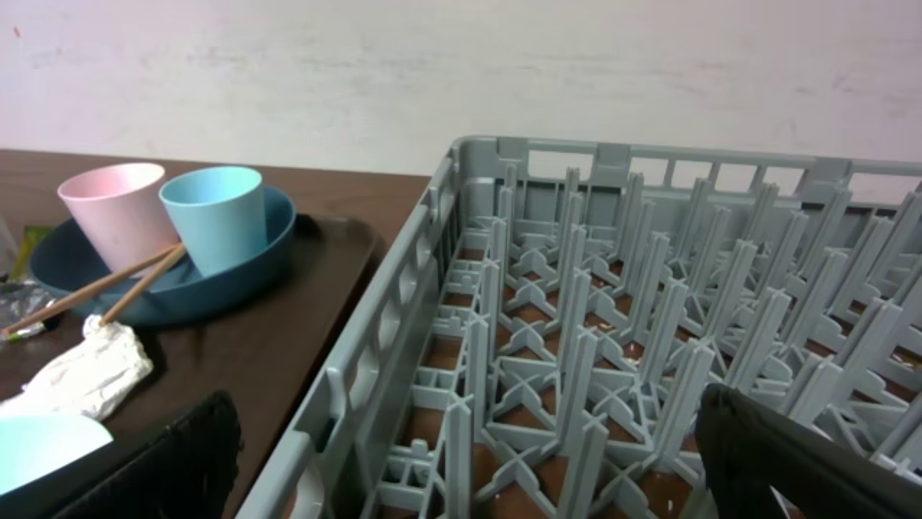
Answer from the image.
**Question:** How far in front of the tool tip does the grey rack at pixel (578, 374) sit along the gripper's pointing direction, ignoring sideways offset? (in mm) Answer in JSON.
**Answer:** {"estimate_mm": 117}

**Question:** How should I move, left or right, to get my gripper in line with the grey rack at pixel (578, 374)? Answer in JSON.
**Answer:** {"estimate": "right"}

